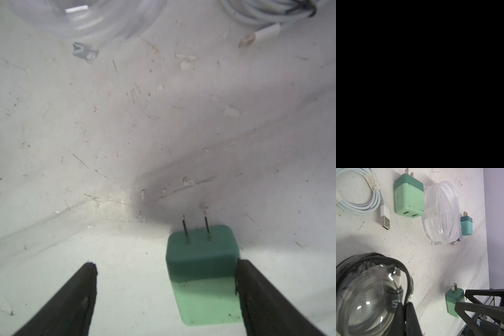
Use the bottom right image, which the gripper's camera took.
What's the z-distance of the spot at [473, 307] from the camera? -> 18 cm or so.
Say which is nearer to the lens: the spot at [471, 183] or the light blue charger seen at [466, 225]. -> The light blue charger seen at [466, 225] sits closer.
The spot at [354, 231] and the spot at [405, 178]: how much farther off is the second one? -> 3 cm farther.
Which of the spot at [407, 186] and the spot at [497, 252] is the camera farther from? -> I think the spot at [497, 252].
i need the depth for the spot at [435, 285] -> Roughly 23 cm.
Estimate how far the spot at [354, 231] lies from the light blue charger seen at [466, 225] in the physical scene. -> 28 cm or so.
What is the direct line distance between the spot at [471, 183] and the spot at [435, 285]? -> It's about 41 cm.
